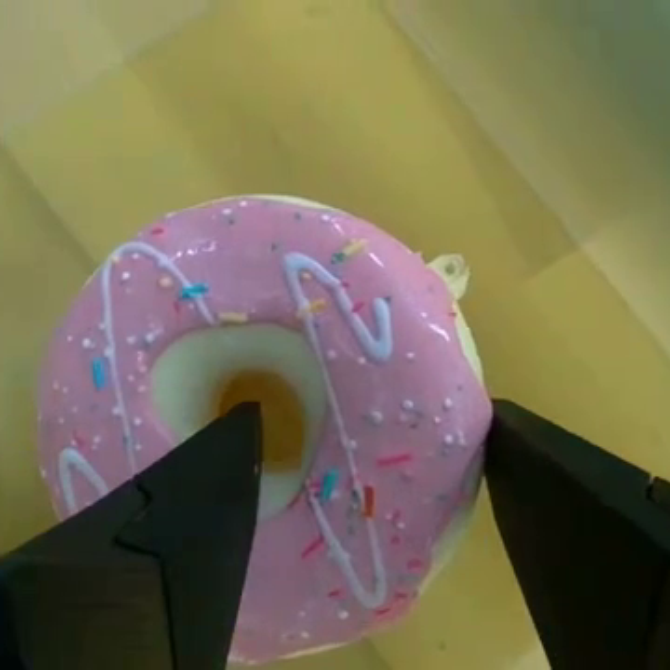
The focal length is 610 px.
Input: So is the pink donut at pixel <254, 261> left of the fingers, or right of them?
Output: Left, I think.
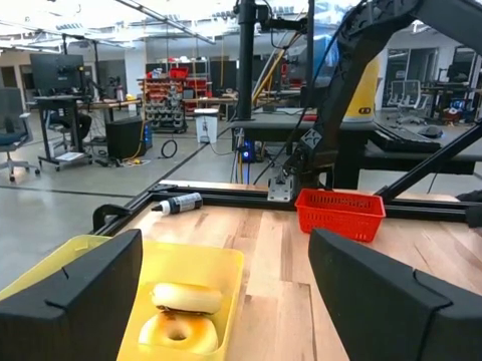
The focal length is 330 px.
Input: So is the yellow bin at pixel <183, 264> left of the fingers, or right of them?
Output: Left, I think.
